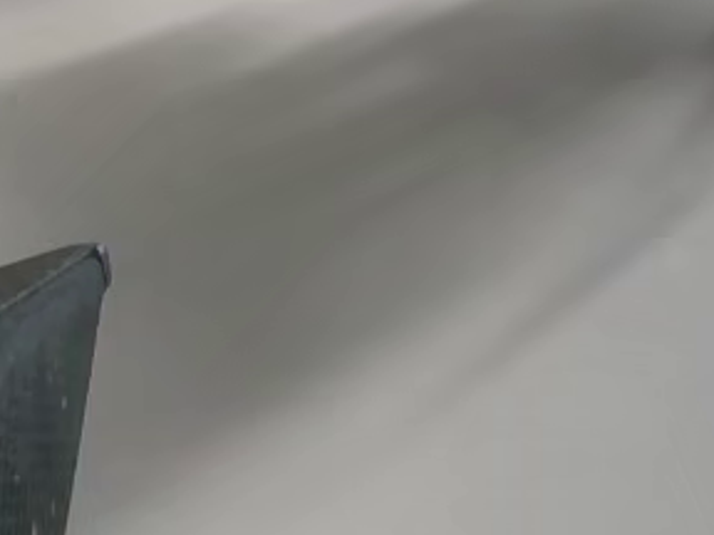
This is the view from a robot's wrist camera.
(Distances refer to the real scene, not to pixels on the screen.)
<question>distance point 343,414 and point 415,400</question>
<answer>approximately 1.9 cm</answer>
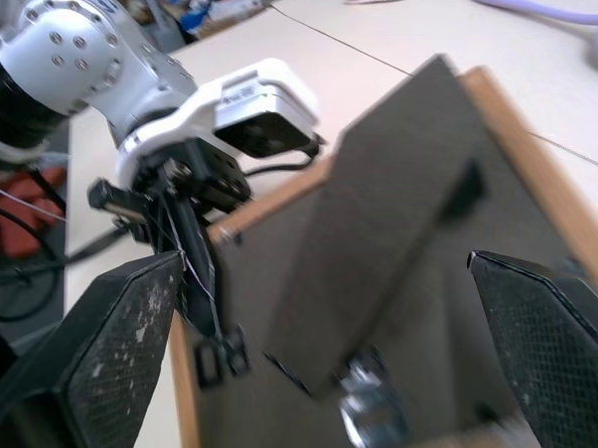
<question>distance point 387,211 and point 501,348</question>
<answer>approximately 6.1 cm</answer>
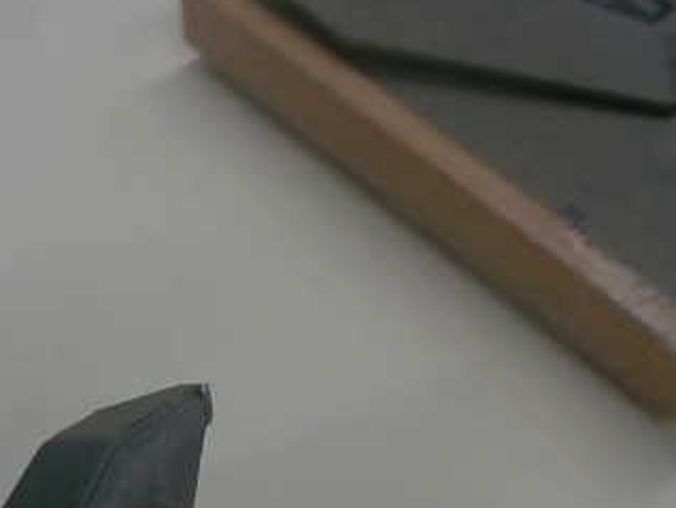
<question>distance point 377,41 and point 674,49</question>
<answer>approximately 8.9 cm</answer>
